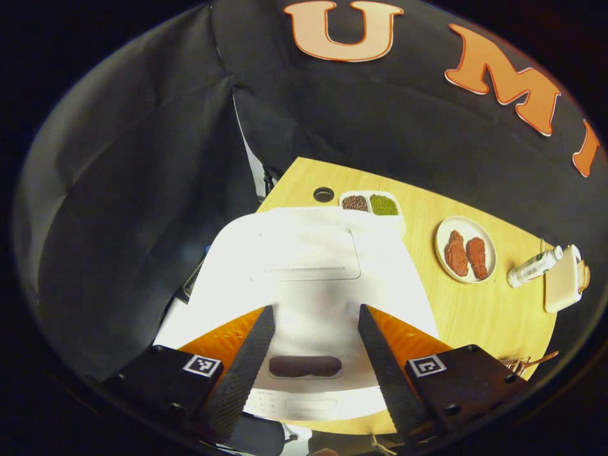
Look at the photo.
What's the camera's distance to the point at (439,163)? Measure in cm. Digits only.
Answer:
48.0
how far away is the point at (280,132) from the camera in this shot
Measure in cm. Digits only.
Answer:
74.3
What's the depth of the point at (225,208) in this frame? Measure in cm. Digits only.
Answer:
95.0
i need the depth for the point at (430,269)
Measure in cm. Digits only.
Answer:
39.1
The point at (430,269) and the point at (439,163): distance? Measure in cm. Digits only.
Answer:
36.0
Can you tell how far the point at (275,94) is from the camera? Measure in cm. Digits only.
Answer:
57.7
Is the point at (163,230) nearer than 30 cm to the camera or not?
Answer:
no
